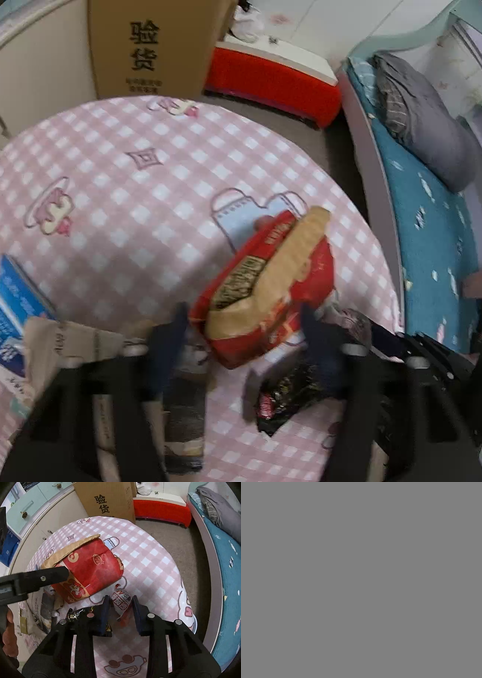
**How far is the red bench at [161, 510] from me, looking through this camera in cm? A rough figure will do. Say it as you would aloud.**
Eighty-eight centimetres.

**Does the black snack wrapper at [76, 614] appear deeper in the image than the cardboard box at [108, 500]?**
No.

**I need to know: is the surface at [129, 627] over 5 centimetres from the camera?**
Yes.

